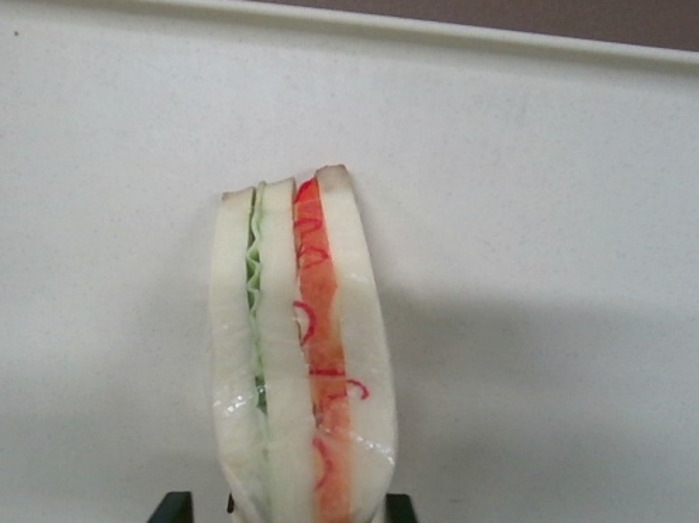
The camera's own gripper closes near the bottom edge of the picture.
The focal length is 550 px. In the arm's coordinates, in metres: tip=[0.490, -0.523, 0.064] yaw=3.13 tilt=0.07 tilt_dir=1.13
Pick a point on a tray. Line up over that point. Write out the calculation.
Tray: at (570, 197)
Spot straight below the gripper: (291, 516)
Offset right in the image ≈ 0.099 m
Offset up in the image ≈ 0.093 m
Image right, in the arm's axes = (cos(yaw), sin(yaw)) = (cos(3.13), sin(3.13)) = (-1.000, 0.012)
Image up, in the arm's axes = (-sin(yaw), cos(yaw)) = (-0.012, -1.000)
Move = offset right * image right + offset up * image up = 0.099 * (-1.000, 0.012) + 0.093 * (-0.012, -1.000) = (-0.100, -0.092) m
New position = tip + move = (0.490, -0.523) + (-0.100, -0.092) = (0.390, -0.615) m
Distance to move = sqrt((-0.100)^2 + (-0.092)^2) = 0.136 m
Lined up before moving (within 0.02 m)? 0.136 >= 0.02, so no
